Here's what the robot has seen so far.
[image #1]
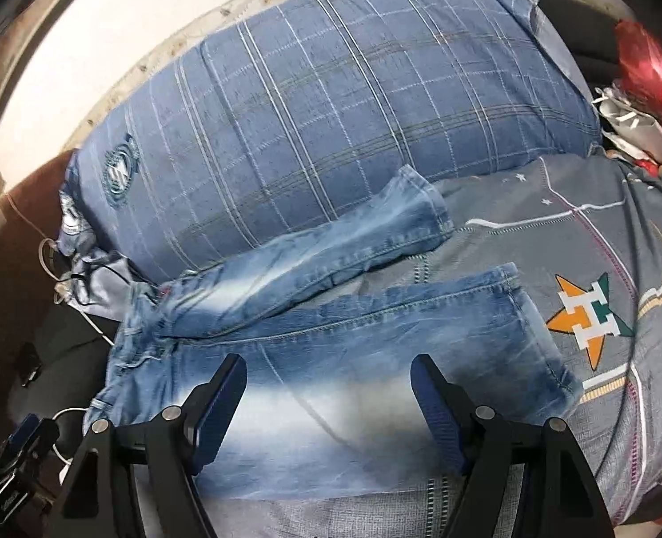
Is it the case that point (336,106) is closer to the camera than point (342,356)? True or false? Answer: false
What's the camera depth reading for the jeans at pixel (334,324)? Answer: 25.1 cm
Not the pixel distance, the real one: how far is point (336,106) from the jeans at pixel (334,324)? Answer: 33.6 cm
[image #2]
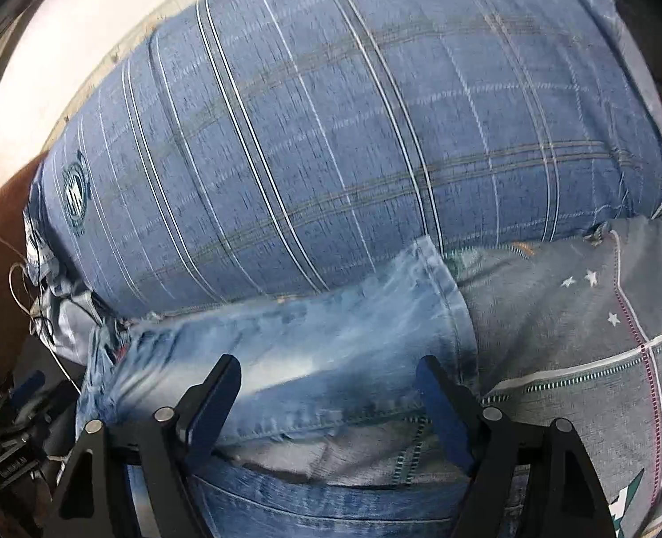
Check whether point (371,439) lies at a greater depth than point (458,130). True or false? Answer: false
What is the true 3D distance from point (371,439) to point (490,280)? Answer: 18.2 cm
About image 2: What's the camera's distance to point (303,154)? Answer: 26.3 cm
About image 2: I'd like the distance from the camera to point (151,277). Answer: 36.7 cm
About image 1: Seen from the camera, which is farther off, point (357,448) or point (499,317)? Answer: point (499,317)
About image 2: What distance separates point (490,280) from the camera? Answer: 23.7 cm
